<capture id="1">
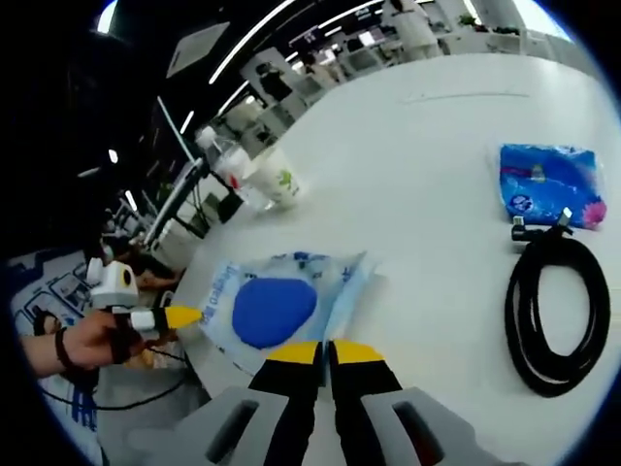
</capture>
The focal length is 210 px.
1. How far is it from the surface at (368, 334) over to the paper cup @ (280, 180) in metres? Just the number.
0.22
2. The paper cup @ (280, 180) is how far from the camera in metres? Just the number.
0.27
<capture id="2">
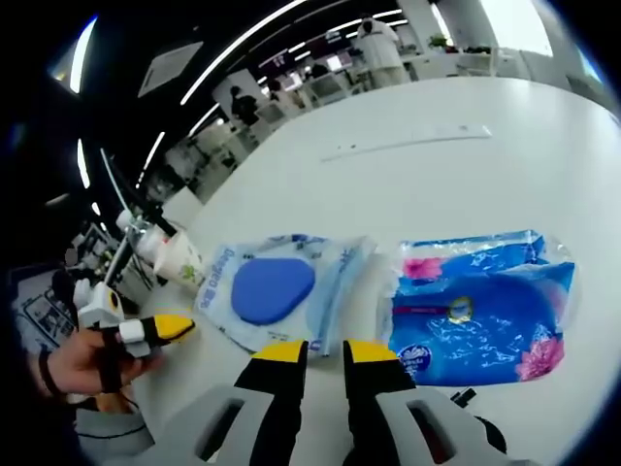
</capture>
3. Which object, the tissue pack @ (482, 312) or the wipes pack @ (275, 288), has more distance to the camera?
wipes pack
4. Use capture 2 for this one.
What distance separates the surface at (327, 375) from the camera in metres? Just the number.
0.13
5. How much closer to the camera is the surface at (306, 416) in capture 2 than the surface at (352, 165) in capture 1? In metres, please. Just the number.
0.17
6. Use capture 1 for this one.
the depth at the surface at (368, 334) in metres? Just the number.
0.14
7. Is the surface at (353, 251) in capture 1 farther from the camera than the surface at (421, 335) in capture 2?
yes
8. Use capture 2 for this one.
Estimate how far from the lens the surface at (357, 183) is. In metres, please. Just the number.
0.26
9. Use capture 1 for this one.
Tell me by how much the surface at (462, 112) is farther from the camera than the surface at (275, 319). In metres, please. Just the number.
0.04
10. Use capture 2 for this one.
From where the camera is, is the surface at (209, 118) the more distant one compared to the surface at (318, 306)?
yes
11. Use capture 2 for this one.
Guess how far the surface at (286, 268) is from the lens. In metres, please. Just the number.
0.20
